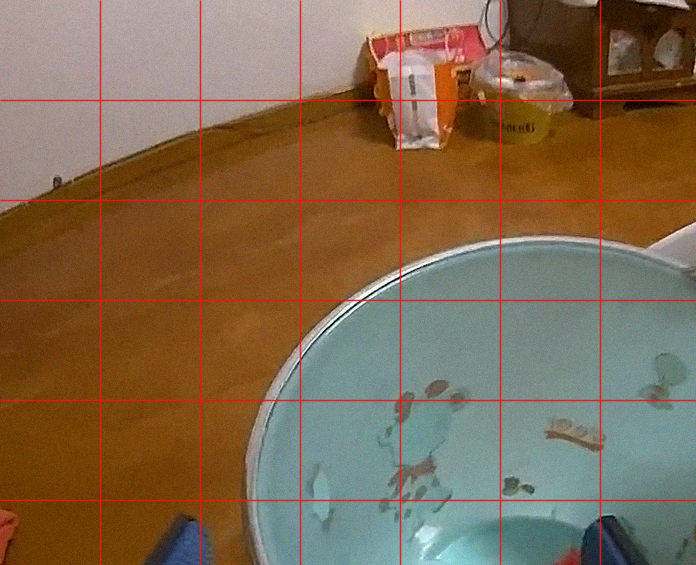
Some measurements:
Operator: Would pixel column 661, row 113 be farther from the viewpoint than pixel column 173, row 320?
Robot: yes
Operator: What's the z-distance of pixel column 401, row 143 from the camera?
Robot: approximately 164 cm
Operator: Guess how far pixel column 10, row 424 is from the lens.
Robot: approximately 110 cm
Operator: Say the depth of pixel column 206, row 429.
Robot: approximately 100 cm
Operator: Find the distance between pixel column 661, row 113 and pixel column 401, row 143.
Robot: approximately 88 cm
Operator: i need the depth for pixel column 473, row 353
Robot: approximately 30 cm
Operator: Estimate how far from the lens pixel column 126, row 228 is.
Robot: approximately 161 cm
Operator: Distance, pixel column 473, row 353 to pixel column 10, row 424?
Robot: approximately 117 cm
